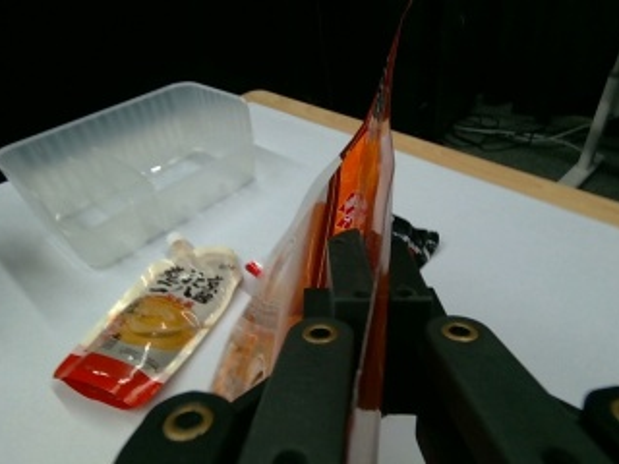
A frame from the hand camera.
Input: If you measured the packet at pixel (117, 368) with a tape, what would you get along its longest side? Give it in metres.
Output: That's around 0.158 m.
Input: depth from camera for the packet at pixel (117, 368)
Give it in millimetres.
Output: The depth is 288 mm.
